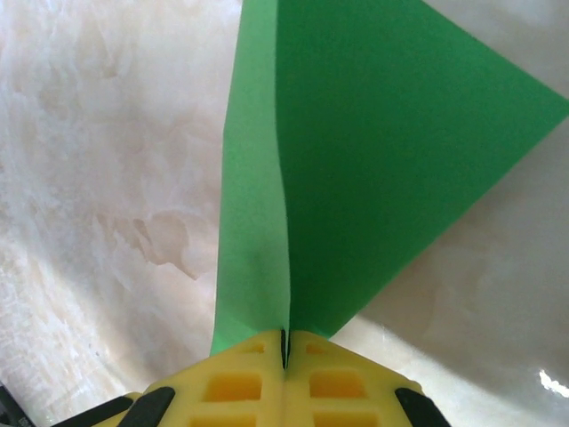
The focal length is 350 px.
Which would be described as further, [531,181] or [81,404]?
[81,404]

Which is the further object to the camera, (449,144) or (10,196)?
(10,196)

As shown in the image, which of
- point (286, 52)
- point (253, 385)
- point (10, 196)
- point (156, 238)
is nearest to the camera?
point (253, 385)

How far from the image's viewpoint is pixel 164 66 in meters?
0.132

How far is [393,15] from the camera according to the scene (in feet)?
0.273

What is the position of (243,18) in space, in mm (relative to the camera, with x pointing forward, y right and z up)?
(107, -13, 61)

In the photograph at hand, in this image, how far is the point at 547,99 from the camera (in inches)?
2.71

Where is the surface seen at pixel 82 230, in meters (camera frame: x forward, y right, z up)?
(0.205, -0.119, -0.008)

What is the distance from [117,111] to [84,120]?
0.106 feet

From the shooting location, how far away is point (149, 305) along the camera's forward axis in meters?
0.176

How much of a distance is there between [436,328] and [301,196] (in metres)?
0.054

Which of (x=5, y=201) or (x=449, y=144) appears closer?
(x=449, y=144)

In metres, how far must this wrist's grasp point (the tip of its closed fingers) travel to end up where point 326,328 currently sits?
0.024

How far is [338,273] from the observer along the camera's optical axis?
0.109 metres

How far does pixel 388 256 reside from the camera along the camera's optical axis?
0.098 meters

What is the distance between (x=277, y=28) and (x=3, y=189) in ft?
0.928

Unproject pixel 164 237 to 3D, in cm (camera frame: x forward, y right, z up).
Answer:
(15.6, -5.3, -0.9)

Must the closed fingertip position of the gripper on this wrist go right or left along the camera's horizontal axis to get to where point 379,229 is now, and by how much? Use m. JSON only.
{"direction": "right", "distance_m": 0.026}

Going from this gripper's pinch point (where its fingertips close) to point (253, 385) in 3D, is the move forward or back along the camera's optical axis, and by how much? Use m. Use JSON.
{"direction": "back", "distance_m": 0.023}

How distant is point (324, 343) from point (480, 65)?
0.071 meters

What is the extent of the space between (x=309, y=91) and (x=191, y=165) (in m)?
0.057

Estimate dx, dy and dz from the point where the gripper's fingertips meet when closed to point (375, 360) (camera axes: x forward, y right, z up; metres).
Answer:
(0.011, 0.027, -0.008)

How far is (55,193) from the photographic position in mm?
216

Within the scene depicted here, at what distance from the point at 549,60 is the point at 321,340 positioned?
7.5 cm

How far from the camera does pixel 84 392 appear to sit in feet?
0.857

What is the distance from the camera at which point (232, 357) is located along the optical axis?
0.075 metres

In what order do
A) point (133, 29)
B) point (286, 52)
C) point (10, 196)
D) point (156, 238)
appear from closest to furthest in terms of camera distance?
point (286, 52), point (133, 29), point (156, 238), point (10, 196)
